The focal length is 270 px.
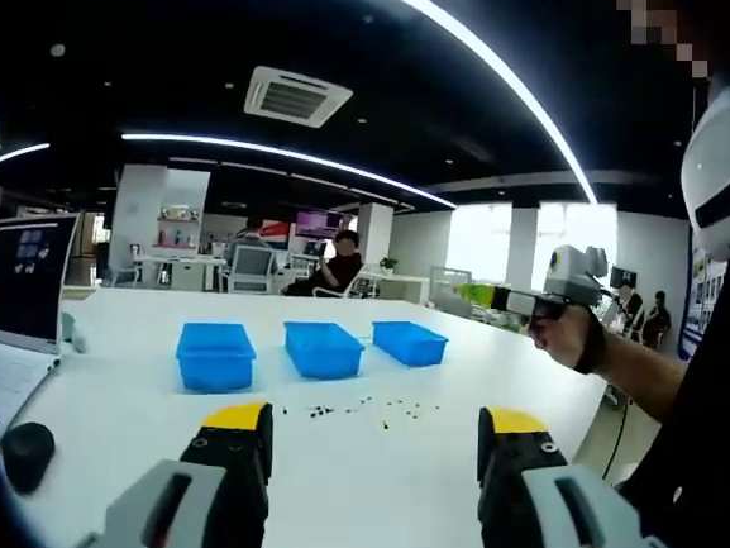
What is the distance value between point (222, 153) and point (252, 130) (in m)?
1.207

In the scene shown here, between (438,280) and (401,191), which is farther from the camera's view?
(401,191)

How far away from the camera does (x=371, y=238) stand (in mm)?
5119

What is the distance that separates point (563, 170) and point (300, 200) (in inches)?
181.46

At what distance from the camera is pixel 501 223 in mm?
4509

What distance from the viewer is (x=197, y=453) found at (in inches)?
2.30

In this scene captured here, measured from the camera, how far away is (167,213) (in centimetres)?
308.6

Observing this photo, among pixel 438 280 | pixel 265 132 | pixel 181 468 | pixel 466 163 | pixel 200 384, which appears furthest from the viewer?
pixel 466 163

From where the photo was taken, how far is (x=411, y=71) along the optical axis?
175.7 cm

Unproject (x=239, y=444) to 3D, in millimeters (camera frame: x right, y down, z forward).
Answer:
(-43, 57, 69)

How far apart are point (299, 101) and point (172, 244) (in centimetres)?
266.1

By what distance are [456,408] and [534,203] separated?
191.92 inches

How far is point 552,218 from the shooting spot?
373.0cm

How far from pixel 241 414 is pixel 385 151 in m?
3.854

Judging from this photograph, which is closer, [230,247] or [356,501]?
[356,501]

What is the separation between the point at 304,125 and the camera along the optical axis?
113.50 inches

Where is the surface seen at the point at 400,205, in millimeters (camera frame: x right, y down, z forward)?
(715, -1389, 5270)

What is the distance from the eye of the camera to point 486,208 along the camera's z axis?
470.8 centimetres

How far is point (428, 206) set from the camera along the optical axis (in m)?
5.096

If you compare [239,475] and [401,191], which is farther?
[401,191]

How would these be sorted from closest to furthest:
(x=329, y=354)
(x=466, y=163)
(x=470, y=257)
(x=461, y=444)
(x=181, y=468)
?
(x=181, y=468) < (x=461, y=444) < (x=329, y=354) < (x=466, y=163) < (x=470, y=257)

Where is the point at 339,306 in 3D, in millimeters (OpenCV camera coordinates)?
(-104, 135, 1088)

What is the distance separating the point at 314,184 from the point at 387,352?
16.048 feet
